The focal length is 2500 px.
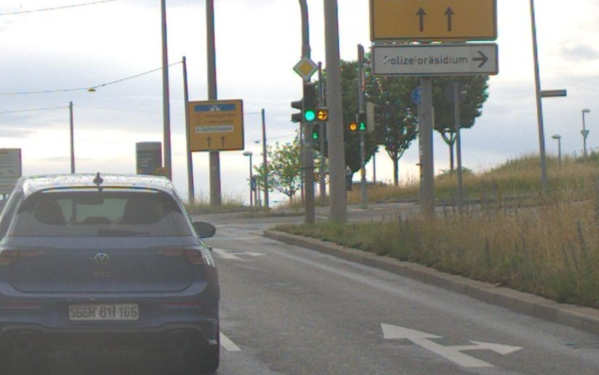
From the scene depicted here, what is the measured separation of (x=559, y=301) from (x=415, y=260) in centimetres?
921

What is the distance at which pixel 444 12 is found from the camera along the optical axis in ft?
129

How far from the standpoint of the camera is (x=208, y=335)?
16.9 meters

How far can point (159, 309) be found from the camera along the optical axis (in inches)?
662

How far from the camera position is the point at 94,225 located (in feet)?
55.3

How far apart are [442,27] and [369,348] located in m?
19.3

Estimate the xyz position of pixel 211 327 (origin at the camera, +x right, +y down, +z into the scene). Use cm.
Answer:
(-59, 94, 1686)

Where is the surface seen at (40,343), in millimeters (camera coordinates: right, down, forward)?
(-1743, 1043, 16752)

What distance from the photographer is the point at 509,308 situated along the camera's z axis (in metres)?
25.3

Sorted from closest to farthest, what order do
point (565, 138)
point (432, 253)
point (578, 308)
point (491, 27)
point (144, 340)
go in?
point (144, 340), point (578, 308), point (432, 253), point (491, 27), point (565, 138)

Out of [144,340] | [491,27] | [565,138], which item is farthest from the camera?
[565,138]

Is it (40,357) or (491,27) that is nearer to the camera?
(40,357)

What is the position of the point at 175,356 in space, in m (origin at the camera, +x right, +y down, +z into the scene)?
(-0.85, 1.14, 17.01)

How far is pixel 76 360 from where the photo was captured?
1685 centimetres

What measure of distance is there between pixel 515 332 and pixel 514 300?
445cm

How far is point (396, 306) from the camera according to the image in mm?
25748

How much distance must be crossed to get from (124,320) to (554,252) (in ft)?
37.0

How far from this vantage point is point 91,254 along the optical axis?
16.8 meters

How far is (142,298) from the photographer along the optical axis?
663 inches

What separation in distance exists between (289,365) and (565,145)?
55635 millimetres

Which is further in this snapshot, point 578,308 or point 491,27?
point 491,27

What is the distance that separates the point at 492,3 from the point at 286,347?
19536mm

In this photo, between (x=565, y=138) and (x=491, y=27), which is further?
(x=565, y=138)
